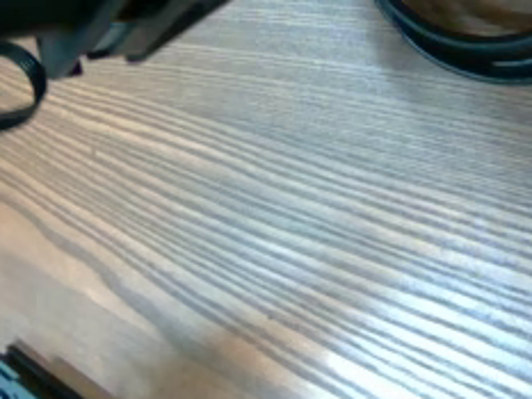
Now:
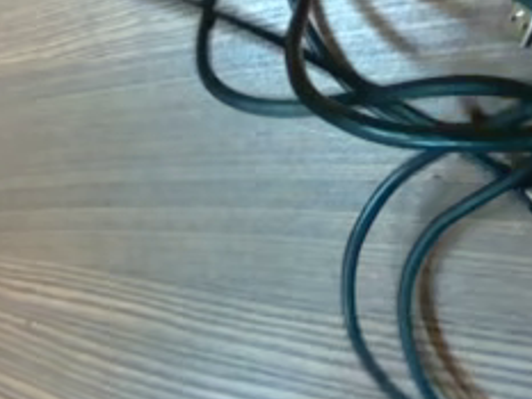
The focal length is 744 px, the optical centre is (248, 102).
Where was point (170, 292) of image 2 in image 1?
[244, 139]
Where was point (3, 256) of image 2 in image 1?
[76, 81]
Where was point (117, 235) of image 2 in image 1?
[197, 75]
